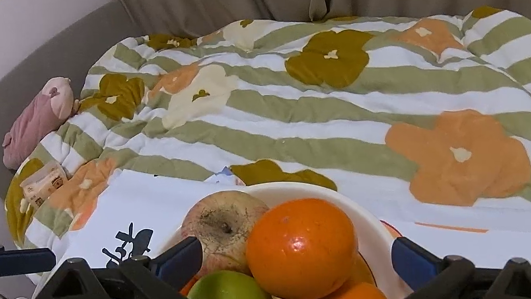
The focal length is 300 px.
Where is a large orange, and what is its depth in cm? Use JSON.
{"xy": [301, 248], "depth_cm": 12.0}
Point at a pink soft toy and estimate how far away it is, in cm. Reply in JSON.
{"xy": [54, 104], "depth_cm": 75.7}
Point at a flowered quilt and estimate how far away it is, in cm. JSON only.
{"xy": [447, 112], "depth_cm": 53.9}
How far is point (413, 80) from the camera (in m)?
0.597
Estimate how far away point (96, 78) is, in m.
0.982
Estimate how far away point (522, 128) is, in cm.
44.4
